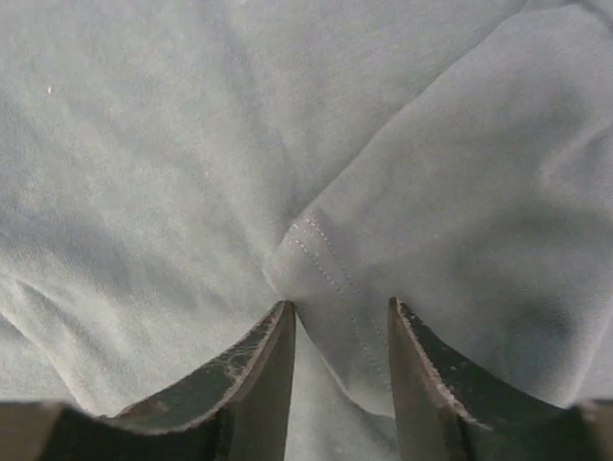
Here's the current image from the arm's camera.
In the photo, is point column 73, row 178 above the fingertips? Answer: yes
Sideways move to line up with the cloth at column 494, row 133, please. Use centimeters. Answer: right: 4.3 cm
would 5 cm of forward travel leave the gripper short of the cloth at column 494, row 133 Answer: no
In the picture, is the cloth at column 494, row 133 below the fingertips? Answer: no
